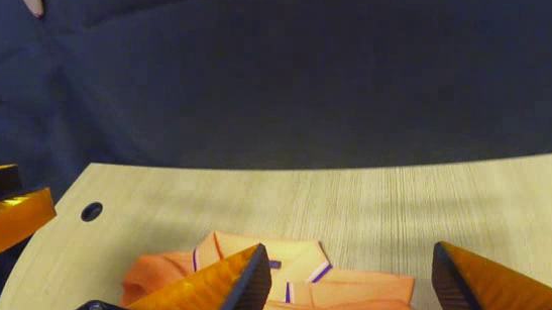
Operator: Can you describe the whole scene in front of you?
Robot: A pale wooden tabletop fills the lower part of the view, with an orange collared garment lying on it near the bottom edge. Orange and black gripper parts show along the bottom and at the left edge. Behind the table is a large expanse of dark navy material.
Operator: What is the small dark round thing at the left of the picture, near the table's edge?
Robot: A round hole in the tabletop
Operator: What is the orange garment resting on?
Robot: A wooden table
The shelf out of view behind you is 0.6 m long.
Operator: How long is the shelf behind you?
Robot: The shelf behind me is 0.6 m long.
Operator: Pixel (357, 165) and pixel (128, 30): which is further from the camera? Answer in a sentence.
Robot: Of pixel (357, 165) and pixel (128, 30), the one sitting further away is pixel (357, 165).
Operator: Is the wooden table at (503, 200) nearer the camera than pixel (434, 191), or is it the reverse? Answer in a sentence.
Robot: From the camera's viewpoint, the closer of the wooden table at (503, 200) and pixel (434, 191) is the wooden table at (503, 200).
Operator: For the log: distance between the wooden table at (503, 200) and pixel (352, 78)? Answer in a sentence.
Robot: As the crow flies, the wooden table at (503, 200) to pixel (352, 78) is 25.8 cm.
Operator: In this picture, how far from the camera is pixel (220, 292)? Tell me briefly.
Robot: Pixel (220, 292) sits 11.2 cm from the camera.
